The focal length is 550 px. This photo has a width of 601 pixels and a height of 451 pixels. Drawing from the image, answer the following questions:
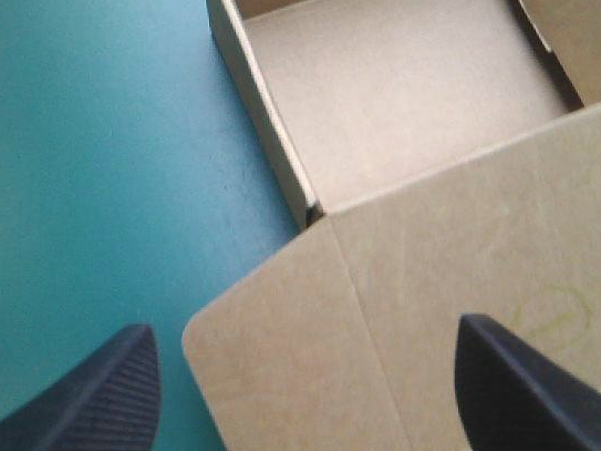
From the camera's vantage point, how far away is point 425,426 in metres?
0.339

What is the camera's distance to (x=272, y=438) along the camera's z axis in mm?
315

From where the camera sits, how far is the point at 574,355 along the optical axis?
35.0 cm

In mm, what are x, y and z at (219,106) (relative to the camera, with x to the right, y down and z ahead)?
(-60, -89, 408)

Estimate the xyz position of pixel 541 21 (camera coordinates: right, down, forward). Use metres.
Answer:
(0.185, -0.156, 0.420)

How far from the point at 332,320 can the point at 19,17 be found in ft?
1.086

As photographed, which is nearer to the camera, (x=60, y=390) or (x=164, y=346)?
(x=60, y=390)

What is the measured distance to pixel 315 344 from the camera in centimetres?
30.8

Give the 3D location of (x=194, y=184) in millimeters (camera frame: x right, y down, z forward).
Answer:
(-76, -30, 393)

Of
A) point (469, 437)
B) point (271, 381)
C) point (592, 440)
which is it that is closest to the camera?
point (592, 440)

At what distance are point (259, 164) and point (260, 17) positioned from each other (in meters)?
0.119

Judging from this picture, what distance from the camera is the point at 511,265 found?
325mm

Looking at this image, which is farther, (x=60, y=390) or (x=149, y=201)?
(x=149, y=201)

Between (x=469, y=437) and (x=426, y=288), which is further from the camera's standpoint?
(x=426, y=288)

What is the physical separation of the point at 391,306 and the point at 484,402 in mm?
210

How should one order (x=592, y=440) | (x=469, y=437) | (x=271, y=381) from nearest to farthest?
(x=592, y=440) < (x=469, y=437) < (x=271, y=381)

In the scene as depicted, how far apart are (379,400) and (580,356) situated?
0.134 metres

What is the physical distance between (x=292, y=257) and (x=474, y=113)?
0.196m

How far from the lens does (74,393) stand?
0.088 m

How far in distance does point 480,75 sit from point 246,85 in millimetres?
182

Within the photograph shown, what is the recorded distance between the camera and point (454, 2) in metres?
0.429

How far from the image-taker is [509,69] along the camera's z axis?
416 mm

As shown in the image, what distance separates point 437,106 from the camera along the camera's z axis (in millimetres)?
401
